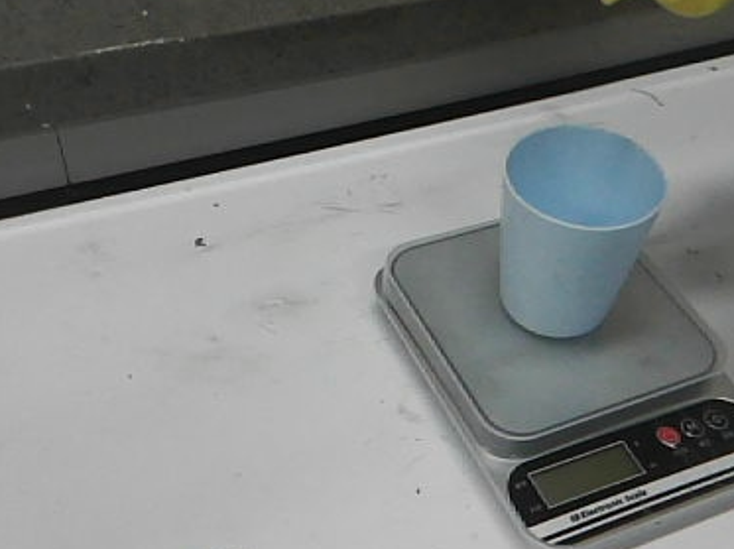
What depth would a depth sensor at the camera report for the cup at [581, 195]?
477 millimetres
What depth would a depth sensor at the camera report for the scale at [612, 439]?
469 millimetres
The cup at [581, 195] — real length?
100 millimetres
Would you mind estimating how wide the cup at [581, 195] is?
69 millimetres
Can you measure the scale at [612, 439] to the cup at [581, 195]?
121 millimetres
